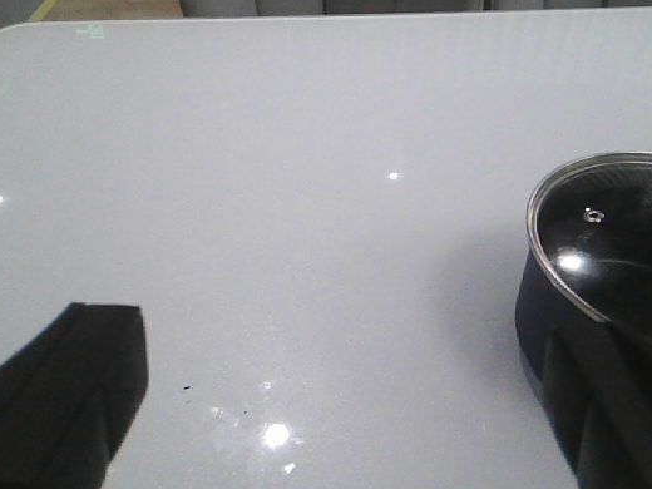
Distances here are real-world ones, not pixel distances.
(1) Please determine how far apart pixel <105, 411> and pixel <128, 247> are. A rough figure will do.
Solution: 41 cm
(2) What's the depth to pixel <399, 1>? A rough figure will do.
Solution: 104 cm
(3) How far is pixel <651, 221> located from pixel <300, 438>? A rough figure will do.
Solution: 23 cm
